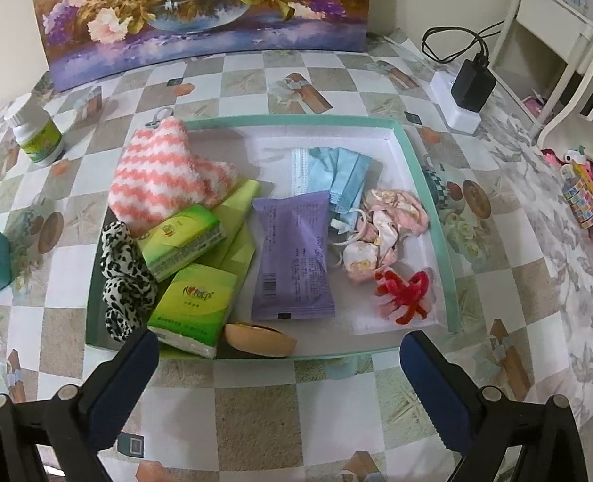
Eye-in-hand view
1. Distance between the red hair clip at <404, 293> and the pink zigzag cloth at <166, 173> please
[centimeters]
Roughly 21.1 cm
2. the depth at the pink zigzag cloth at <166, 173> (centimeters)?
Roughly 21.4 cm
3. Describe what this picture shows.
A two-fingered gripper is held over a shallow box of small items, including soft packets, cloths and a face mask, on a table with a checked, patterned cover.
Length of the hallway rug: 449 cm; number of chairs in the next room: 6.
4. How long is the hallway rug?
The hallway rug is 449 cm long.
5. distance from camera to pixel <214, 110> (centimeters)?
Roughly 32.6 cm
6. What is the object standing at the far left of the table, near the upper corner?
It is a small bottle with a white cap and a green label.
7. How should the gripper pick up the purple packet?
Grip it gently across its sides so the soft wrapper isn't torn or squashed.
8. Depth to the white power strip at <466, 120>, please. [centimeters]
Roughly 33.7 cm
